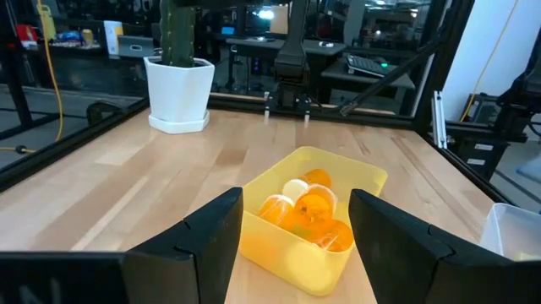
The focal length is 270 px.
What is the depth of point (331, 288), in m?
0.259
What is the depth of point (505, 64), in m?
2.982
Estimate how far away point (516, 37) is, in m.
2.861
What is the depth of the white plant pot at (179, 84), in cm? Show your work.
Real span ~ 13.4 cm
Opposite edges: (179, 67), (179, 133)
Span in pixels = 133 - 67 = 66 px
Depth = focal length * real span / span in pixels = 270 * 13.4 / 66 = 54.8 cm
